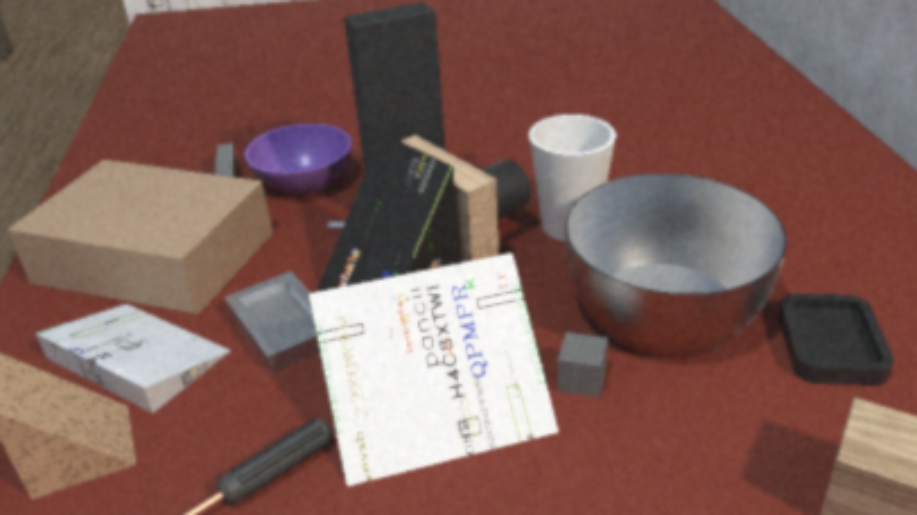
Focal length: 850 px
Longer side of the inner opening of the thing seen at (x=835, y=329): 6.6 cm
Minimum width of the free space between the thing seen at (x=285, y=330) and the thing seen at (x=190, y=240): 2.2 cm
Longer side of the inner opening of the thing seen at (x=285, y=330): 6.6 cm
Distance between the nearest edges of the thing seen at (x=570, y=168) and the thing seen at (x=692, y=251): 2.4 cm
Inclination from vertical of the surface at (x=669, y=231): 21°
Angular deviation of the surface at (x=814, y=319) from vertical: 89°
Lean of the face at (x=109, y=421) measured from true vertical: 38°
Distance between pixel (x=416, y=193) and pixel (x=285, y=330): 13.8 cm
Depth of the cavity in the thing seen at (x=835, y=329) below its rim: 0.8 cm
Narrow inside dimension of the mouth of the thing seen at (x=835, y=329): 4.9 cm
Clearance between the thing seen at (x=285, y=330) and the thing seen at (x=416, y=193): 1.2 cm
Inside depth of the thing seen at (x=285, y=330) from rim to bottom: 0.8 cm
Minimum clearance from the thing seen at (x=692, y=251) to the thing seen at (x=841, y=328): 1.7 cm
